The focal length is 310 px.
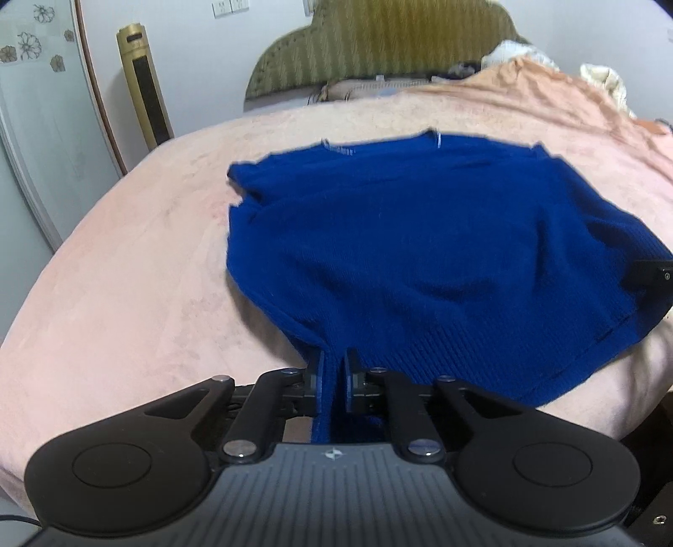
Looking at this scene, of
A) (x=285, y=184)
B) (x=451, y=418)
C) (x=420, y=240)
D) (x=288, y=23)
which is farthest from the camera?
(x=288, y=23)

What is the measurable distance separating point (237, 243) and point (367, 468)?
0.789 ft

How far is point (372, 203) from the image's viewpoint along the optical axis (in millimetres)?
286

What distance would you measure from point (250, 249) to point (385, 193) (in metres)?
0.138

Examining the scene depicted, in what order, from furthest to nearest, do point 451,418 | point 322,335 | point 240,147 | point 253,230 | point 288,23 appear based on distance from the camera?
point 288,23 > point 240,147 > point 253,230 > point 322,335 > point 451,418

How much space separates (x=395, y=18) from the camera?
1227 millimetres

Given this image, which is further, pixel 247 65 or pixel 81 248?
pixel 247 65

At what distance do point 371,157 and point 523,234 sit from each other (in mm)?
228

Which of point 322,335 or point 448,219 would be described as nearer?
point 322,335

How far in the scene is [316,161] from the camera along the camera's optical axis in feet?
1.377

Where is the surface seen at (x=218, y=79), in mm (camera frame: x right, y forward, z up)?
(-569, 1243, 987)

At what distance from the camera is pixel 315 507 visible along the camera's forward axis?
4.4cm

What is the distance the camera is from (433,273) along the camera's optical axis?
0.720 feet

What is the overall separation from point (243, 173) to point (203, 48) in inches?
52.04

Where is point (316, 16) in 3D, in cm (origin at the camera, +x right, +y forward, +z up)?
(-9.0, 115.3, 130.8)

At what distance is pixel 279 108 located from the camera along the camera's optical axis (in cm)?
144.1

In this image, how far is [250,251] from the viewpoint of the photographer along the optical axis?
0.259 m

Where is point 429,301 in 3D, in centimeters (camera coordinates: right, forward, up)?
(6.1, 19.8, -1.3)

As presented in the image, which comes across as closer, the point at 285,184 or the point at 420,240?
the point at 420,240

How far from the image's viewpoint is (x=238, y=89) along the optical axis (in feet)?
4.298

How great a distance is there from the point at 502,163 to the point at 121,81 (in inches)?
65.75

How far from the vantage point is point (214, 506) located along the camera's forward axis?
4.2 centimetres

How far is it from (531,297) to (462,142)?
0.344 m
